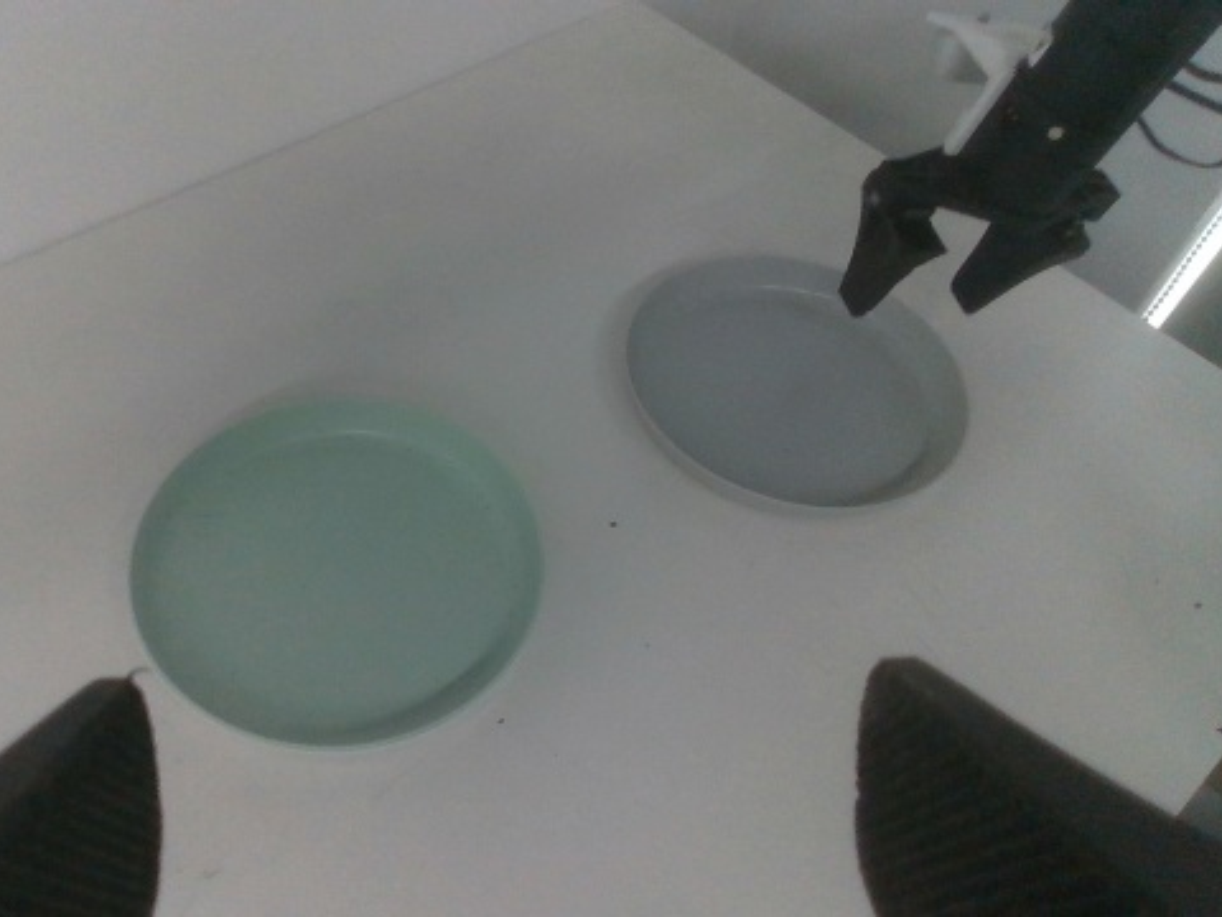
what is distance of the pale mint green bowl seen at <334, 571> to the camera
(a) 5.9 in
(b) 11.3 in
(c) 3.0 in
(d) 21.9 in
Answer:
d
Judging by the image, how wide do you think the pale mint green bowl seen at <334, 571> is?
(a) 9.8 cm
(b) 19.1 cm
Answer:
b
